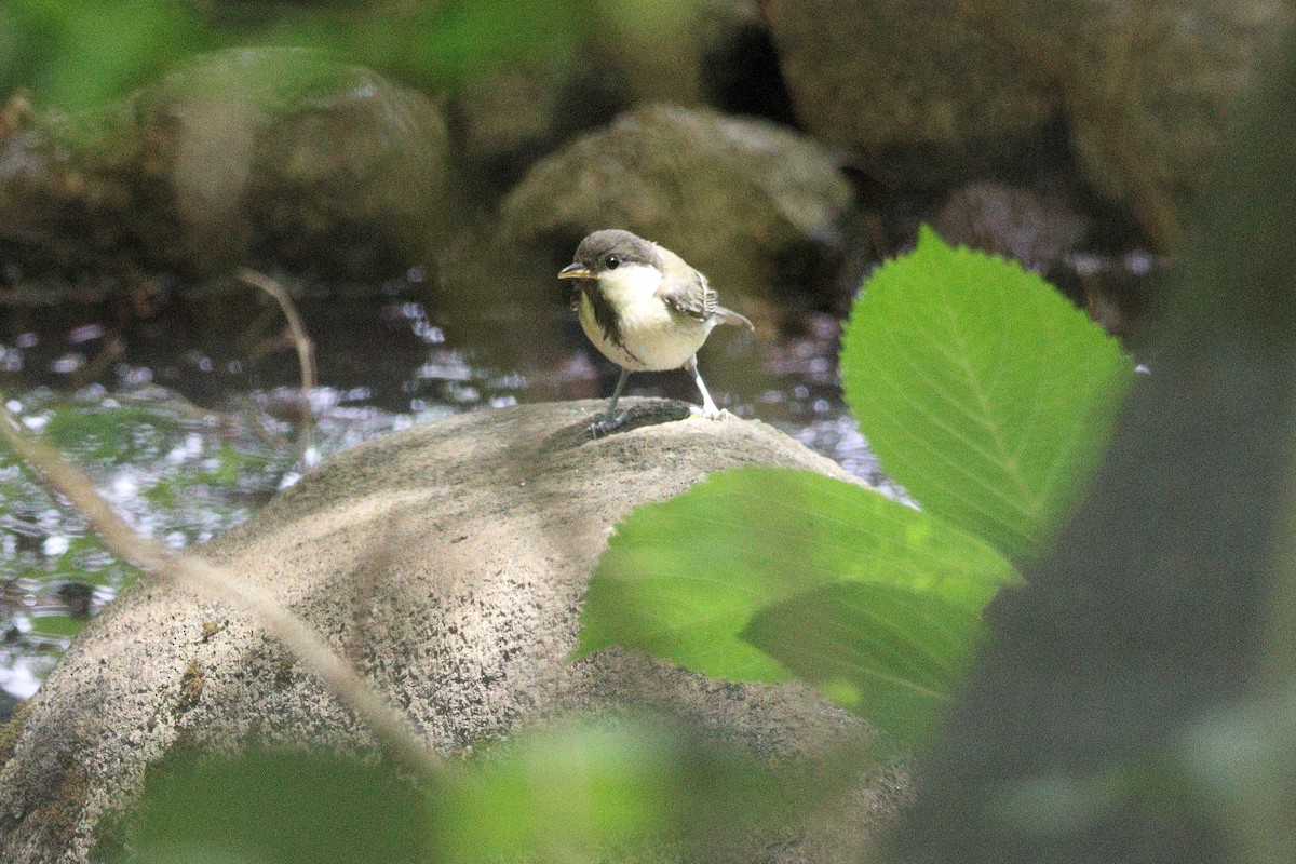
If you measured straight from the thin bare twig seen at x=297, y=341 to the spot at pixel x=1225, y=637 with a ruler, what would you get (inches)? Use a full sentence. The estimated distance from the spot at pixel x=1225, y=637 to the thin bare twig seen at x=297, y=341 is 23.8 inches.
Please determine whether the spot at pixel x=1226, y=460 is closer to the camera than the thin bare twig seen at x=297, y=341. yes
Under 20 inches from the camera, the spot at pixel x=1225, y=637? yes
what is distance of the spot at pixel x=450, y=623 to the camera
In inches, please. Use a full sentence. The spot at pixel x=450, y=623 sits 40.9 inches from the camera.
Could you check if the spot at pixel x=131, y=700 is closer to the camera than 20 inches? no
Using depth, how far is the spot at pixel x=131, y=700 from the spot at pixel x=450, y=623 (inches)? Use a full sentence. The vector from the spot at pixel x=131, y=700 to the spot at pixel x=450, y=623 has a length of 8.2 inches.
